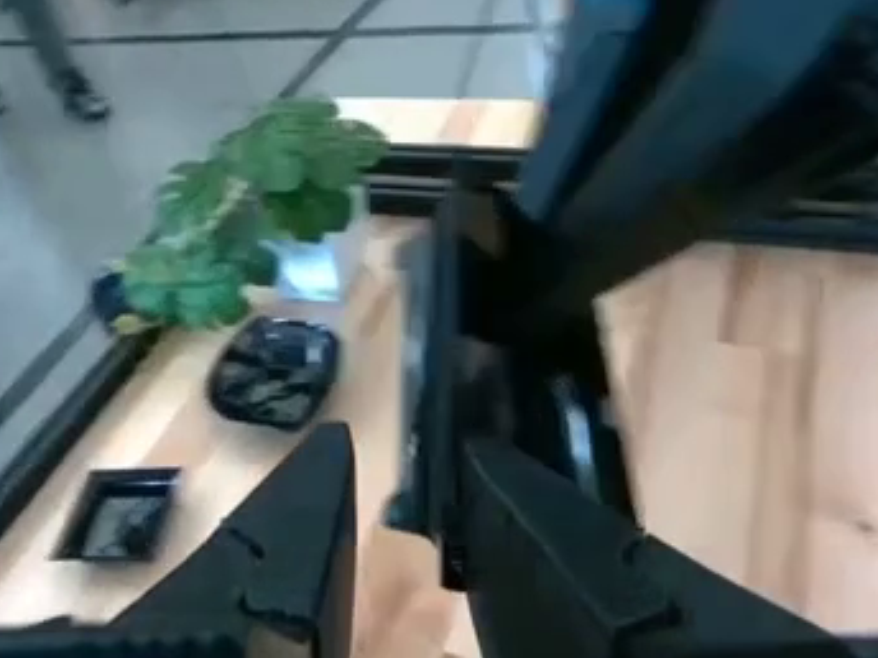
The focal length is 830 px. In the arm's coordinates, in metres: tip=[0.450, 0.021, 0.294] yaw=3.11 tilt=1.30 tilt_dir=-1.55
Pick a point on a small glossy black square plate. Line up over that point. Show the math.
Small glossy black square plate: pixel (116, 524)
Going straight down, the gripper lands: below the picture
Error right in the picture ≈ -0.182 m
Error up in the picture ≈ 0.232 m
Picture right, in the arm's axes = (cos(yaw), sin(yaw)) = (cos(3.11), sin(3.11)) = (-1.000, 0.032)
Picture up, in the arm's axes = (-sin(yaw), cos(yaw)) = (-0.032, -1.000)
Move = error right * picture right + error up * picture up = -0.182 * (-1.000, 0.032) + 0.232 * (-0.032, -1.000) = (0.175, -0.238) m
Target = tip + move = (0.450, 0.021) + (0.175, -0.238) = (0.625, -0.217) m
Length of the move = sqrt(0.175^2 + (-0.238)^2) = 0.295 m
Already lined up (within 0.02 m)? 0.295 >= 0.02, so no
